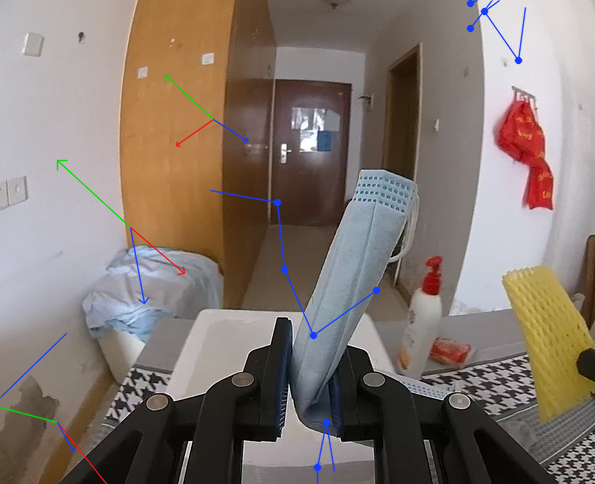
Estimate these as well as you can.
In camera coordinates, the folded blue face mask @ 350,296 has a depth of 8.3 centimetres.
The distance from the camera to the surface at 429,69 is 156.6 centimetres.
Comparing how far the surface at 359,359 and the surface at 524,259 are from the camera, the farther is the surface at 524,259.
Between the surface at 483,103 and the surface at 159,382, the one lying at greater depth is the surface at 483,103.
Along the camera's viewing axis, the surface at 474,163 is 121.4 centimetres out.
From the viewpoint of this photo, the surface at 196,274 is 123.5 centimetres away.
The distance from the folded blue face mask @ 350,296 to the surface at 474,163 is 150.9 centimetres.
